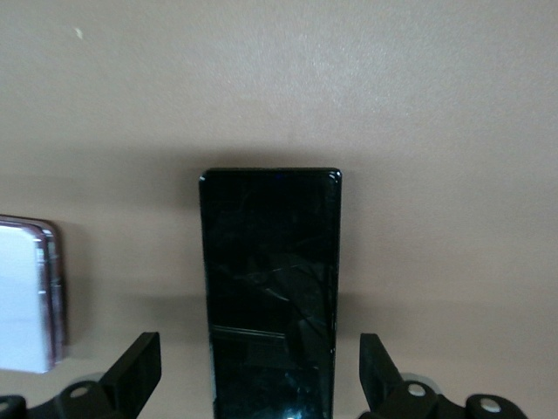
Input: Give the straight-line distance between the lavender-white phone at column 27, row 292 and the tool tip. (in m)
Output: 0.12
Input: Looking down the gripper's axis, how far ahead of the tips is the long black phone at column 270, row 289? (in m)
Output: 0.01
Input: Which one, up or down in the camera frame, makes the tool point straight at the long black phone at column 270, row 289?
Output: up
